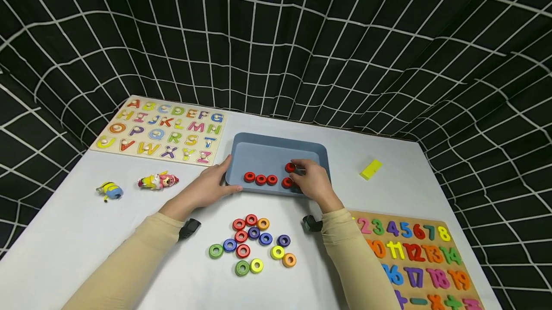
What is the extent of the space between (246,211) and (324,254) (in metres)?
0.204

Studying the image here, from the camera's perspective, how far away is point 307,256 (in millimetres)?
451

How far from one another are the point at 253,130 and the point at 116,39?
0.416 meters

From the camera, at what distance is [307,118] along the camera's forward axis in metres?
0.693

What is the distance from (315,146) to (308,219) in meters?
0.244

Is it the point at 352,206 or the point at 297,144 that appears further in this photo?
the point at 297,144

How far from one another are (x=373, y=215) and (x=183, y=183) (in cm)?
48.8

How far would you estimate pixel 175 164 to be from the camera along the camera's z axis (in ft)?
1.696

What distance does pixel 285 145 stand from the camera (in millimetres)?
618

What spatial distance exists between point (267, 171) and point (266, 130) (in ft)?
0.495

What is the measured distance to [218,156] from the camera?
560 millimetres

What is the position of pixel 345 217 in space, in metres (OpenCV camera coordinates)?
(0.140, 0.132, 0.391)

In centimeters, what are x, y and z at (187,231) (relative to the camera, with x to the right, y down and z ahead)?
(-16.8, 17.0, 41.1)

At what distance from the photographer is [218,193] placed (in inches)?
16.77

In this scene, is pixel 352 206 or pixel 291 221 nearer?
pixel 291 221

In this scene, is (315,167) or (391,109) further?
(391,109)

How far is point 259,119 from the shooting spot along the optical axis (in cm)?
67.4

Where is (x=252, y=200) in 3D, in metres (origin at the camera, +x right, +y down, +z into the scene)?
(-0.047, 0.125, 0.502)

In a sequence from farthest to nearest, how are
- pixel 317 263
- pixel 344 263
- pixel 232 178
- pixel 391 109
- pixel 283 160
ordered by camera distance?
pixel 391 109
pixel 283 160
pixel 232 178
pixel 317 263
pixel 344 263

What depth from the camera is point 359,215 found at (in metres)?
0.521

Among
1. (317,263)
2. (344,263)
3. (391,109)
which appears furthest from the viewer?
(391,109)

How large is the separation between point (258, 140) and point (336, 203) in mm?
299

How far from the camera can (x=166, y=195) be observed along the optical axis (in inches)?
18.76
